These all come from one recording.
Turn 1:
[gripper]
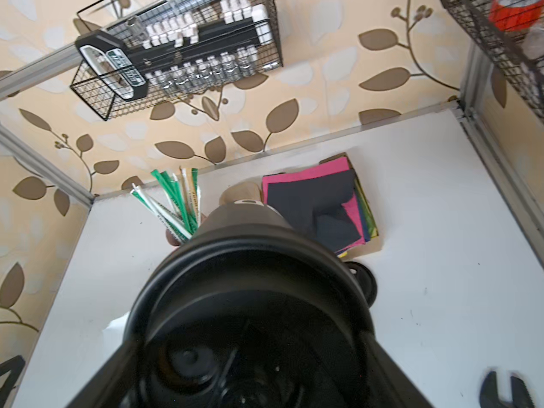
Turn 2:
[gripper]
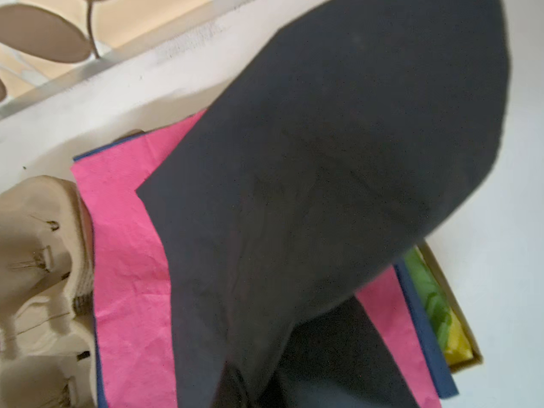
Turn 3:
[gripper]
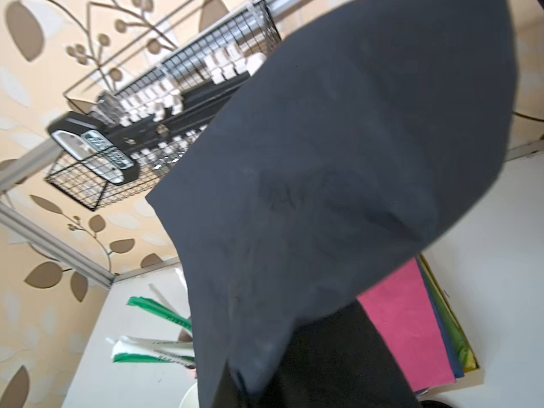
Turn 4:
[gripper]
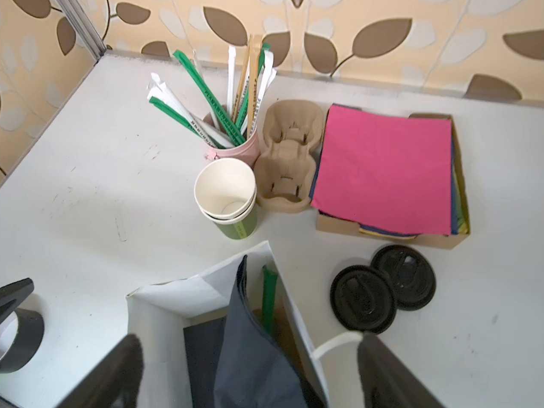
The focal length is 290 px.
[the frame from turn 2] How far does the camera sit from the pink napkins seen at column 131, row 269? In camera coordinates, the pink napkins seen at column 131, row 269 has a depth of 19.7 cm.
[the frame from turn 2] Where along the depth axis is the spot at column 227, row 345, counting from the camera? The range from the camera to the spot at column 227, row 345 is 8.8 cm.
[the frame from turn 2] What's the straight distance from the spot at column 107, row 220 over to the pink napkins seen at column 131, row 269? The estimated distance from the pink napkins seen at column 131, row 269 to the spot at column 107, row 220 is 4.2 cm.
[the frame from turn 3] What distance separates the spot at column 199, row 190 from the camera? The spot at column 199, row 190 is at a depth of 17.6 cm.
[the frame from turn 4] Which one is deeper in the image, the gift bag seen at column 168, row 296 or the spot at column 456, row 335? In terms of distance to the camera, between the spot at column 456, row 335 and the gift bag seen at column 168, row 296 the larger belongs to the spot at column 456, row 335.
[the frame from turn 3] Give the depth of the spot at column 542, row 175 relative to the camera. Seen from the camera, the spot at column 542, row 175 lies at a depth of 49.4 cm.
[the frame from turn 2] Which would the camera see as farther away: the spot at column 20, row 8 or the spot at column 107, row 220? Between the spot at column 20, row 8 and the spot at column 107, row 220, the greater distance from the camera belongs to the spot at column 20, row 8.
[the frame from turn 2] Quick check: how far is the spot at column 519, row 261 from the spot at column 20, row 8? Straight-line distance, the spot at column 519, row 261 to the spot at column 20, row 8: 45.7 cm.
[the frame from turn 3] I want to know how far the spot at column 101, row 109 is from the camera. The depth of the spot at column 101, row 109 is 32.3 cm.
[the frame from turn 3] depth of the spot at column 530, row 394 In camera coordinates, the spot at column 530, row 394 has a depth of 36.4 cm.
